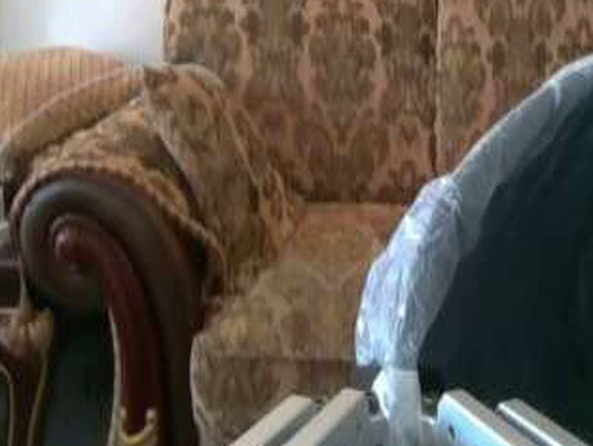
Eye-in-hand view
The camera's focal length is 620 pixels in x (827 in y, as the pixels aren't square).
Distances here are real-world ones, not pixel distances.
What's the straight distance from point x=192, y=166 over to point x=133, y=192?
~0.14 m.
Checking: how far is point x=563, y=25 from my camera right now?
~1.61 m.
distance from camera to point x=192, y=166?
~1.28 m.
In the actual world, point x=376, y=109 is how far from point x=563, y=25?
~0.55 m.
